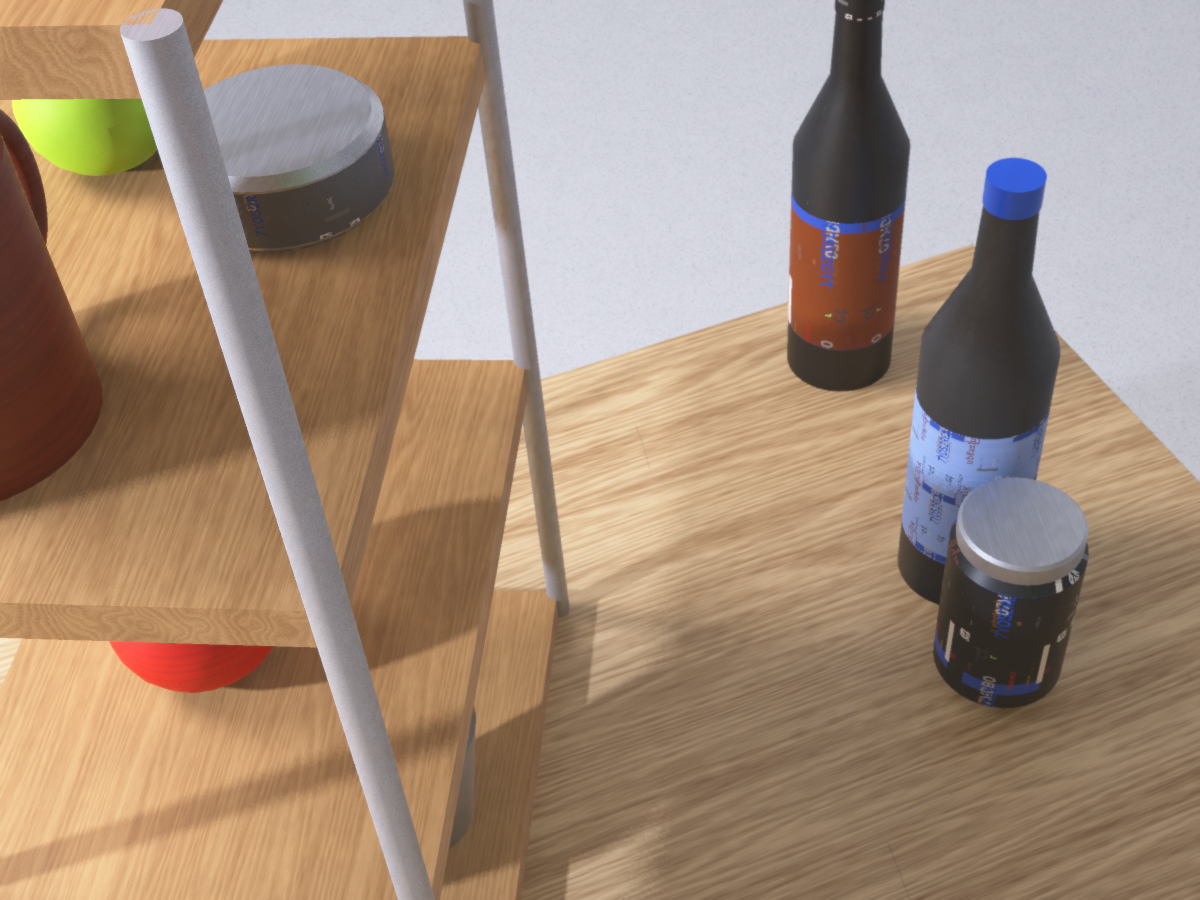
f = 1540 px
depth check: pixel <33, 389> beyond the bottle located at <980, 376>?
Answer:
no
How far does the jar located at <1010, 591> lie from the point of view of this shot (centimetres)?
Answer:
83.2 centimeters
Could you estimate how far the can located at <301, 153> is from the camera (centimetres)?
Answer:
57.4 centimeters
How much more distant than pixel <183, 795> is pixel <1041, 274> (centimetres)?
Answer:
160.0 centimeters
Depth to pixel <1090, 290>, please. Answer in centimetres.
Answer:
222.0 centimeters
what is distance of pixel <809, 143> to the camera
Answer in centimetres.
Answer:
98.5 centimeters
